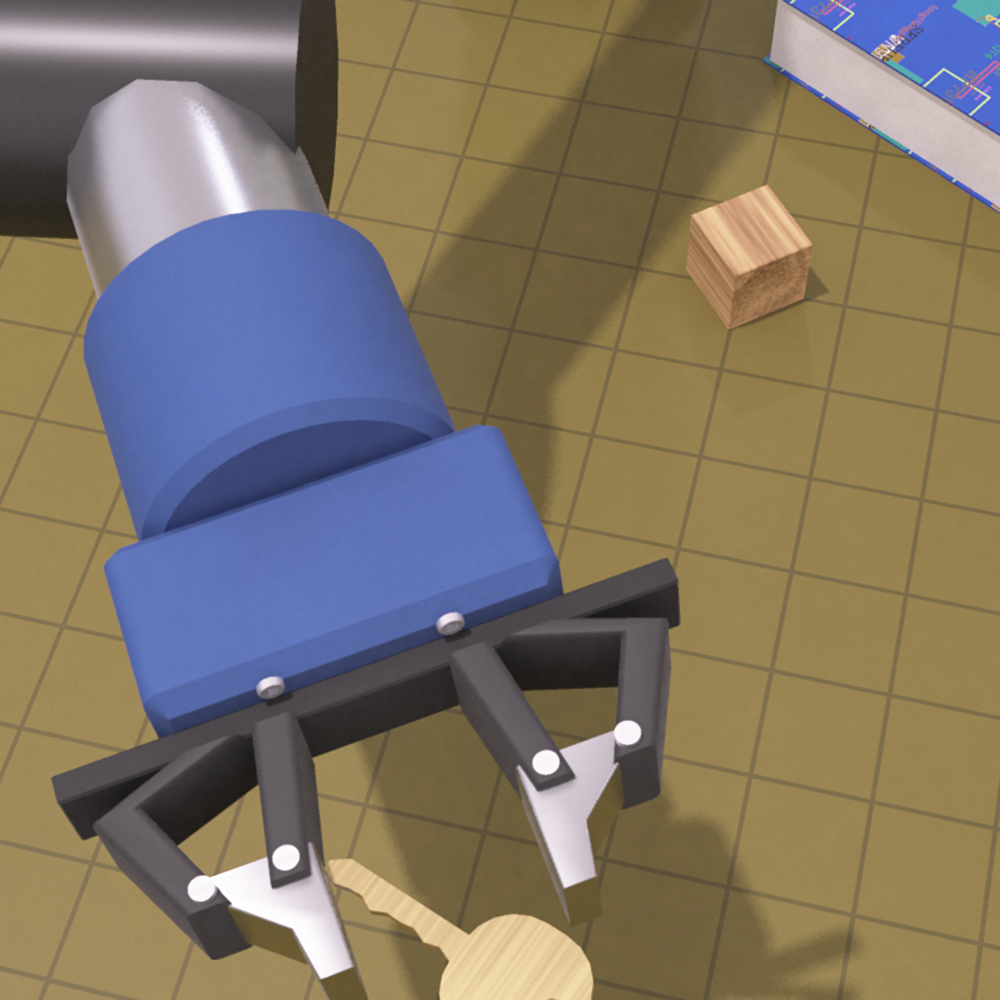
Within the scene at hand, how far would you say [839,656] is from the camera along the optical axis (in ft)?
1.91

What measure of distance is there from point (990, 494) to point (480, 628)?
279 mm

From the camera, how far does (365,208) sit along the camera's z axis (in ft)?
2.21

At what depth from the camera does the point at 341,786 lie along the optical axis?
562 millimetres

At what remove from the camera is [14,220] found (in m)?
0.46

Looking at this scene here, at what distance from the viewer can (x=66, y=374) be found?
2.096 feet

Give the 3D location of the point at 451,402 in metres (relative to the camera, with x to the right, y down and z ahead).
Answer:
(-0.015, -0.030, 0.631)

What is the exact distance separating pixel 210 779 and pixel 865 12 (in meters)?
0.41

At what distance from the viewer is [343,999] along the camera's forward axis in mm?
351

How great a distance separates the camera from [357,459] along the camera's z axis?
39.0cm

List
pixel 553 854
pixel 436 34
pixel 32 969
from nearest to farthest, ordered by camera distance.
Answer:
pixel 553 854, pixel 32 969, pixel 436 34

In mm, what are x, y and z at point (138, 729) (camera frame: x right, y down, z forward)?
(-100, 64, 573)

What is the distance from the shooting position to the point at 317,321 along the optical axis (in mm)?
390

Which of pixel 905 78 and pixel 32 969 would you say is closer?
pixel 32 969

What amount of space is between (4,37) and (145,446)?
4.27 inches

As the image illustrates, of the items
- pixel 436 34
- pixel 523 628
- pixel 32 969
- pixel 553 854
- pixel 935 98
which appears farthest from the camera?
pixel 436 34

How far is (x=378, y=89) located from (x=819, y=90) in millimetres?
149

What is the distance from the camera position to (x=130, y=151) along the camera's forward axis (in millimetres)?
428

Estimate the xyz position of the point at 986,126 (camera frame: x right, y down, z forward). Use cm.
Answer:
(15.2, -11.7, 64.6)

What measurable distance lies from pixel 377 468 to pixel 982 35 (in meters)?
0.36

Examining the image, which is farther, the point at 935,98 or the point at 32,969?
the point at 935,98

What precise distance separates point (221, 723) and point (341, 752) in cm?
20.1

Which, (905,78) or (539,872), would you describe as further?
(905,78)
